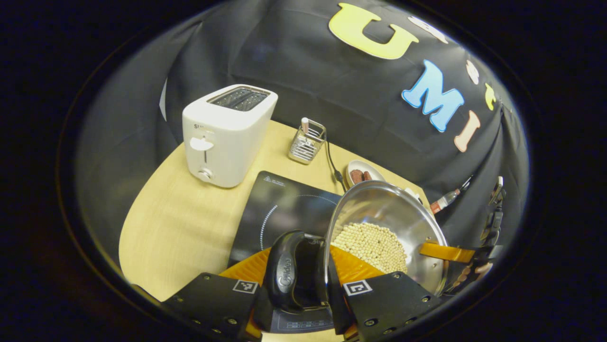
[request] How distant is the black side handle at (287, 270) from the spot at (276, 93)?
a) 81.0 cm
b) 53.9 cm
c) 35.9 cm
[reply] b
[request] Which one is less deep in the scene, the spot at (216, 71) or the black side handle at (287, 270)?
a) the black side handle at (287, 270)
b) the spot at (216, 71)
[reply] a
[request] Say whether the spot at (276, 93) is located less than 30 cm from the camera that shot this.
a) No
b) Yes
[reply] a
